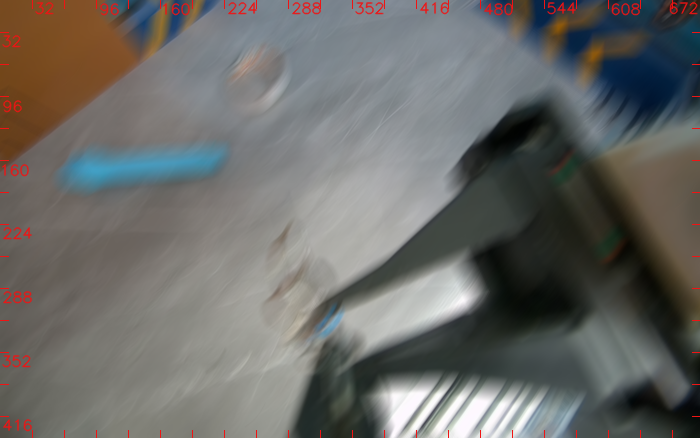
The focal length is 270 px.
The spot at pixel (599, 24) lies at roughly 0.502m from the camera.
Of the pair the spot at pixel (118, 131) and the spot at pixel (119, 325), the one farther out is the spot at pixel (118, 131).
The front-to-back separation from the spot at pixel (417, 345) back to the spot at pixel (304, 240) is 0.309m.
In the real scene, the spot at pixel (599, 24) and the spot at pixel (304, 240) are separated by 0.648m, point to point.
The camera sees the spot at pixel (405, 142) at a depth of 0.473m.
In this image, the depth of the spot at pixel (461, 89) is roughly 0.501m.
